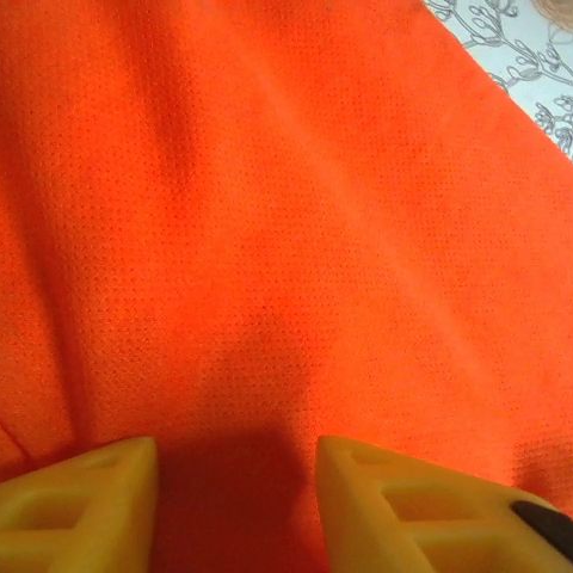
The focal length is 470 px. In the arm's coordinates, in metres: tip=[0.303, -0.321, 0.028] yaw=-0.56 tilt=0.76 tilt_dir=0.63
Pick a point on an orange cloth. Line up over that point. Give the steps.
Orange cloth: at (239, 229)
Where the gripper would land: (237, 457)
Offset right in the image ≈ 0.000 m
Offset up in the image ≈ 0.046 m
Image right, in the arm's axes = (cos(yaw), sin(yaw)) = (cos(-0.56), sin(-0.56)) = (0.847, -0.531)
Image up, in the arm's axes = (-sin(yaw), cos(yaw)) = (0.531, 0.847)
Move = offset right × image right + offset up × image up = 0.000 × (0.847, -0.531) + 0.046 × (0.531, 0.847) = (0.024, 0.039) m
New position = tip + move = (0.303, -0.321) + (0.024, 0.039) = (0.327, -0.282) m
Distance to move = √(0.024² + 0.039²) = 0.046 m
Already lined up (within 0.02 m)? 0.046 ≥ 0.02, so no
